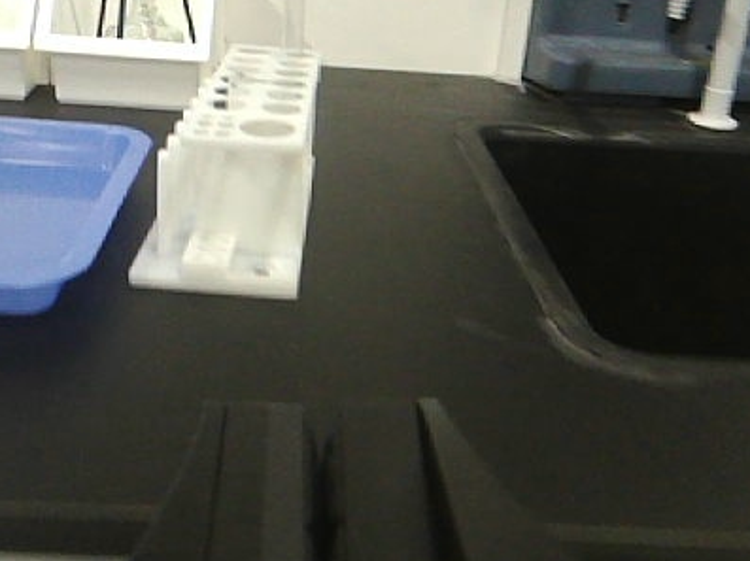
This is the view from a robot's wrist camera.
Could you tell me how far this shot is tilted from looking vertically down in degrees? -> 63
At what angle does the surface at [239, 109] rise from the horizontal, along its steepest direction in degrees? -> 2
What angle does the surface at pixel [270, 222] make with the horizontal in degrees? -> 83
